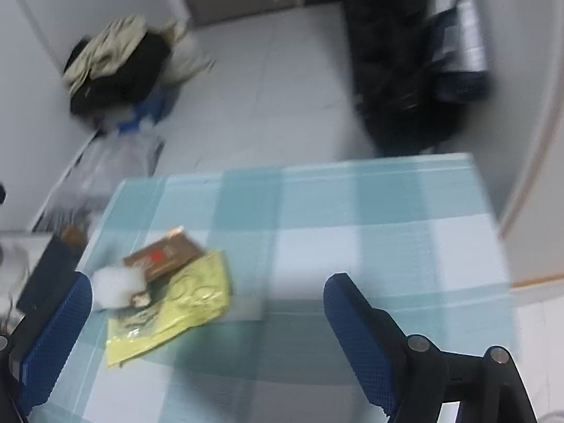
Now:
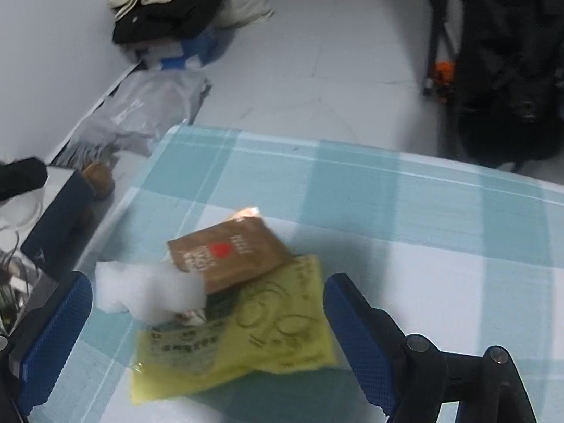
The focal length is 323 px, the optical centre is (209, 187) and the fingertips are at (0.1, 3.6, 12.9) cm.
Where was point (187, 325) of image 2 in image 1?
[139, 307]
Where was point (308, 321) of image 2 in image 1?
[214, 288]
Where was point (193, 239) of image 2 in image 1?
[139, 253]
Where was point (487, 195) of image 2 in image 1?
[360, 180]
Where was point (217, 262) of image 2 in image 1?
[153, 264]
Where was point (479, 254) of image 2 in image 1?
[355, 224]
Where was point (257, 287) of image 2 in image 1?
[180, 275]
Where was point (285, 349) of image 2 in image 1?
[200, 309]
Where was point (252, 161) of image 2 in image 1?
[178, 195]
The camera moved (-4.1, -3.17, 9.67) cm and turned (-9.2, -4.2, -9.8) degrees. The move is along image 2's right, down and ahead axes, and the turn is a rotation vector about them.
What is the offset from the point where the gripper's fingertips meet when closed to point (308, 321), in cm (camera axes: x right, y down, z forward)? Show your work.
Match in image 1: (214, 288)
Lens distortion: too large to triangulate
Estimated depth ≈ 15.8 cm
Right of the camera ≈ 5.3 cm
Down from the camera ≈ 7.2 cm
Offset = (right, down, depth) - fingertips = (5.3, 7.2, 15.8) - (0.1, 3.6, 12.9) = (5.2, 3.6, 2.9) cm
Would the fingertips close on that exact spot? no
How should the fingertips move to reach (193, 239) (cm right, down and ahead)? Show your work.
Match in image 1: (139, 253)
Lens distortion: small
Corrected for the turn = (139, 253) rotated by (9.2, 4.2, 9.8) degrees = (159, 190)
Shift in y = 190 - 239 = -49 px
Pixels from centre = 190 - 187 = 3 px
Depth = (focal length * move down - pixels from centre * move ahead) / shift = (323 * (-3.17) - 3 * 9.67) / (-49) = (-1023.91 - 29.01) / (-49) = -1052.92 / (-49) = 21.5 cm
Right of the camera = (x - centre x) * depth / focal length = (193 - 209) * 21.5 / 323 = -1.1 cm
Down from the camera = (y - centre y) * depth / focal length = (239 - 187) * 21.5 / 323 = 3.5 cm
Offset = (right, down, depth) - fingertips = (-1.1, 3.5, 21.5) - (0.1, 3.6, 12.9) = (-1.2, -0.1, 8.6) cm
Would the fingertips close on that exact spot? no
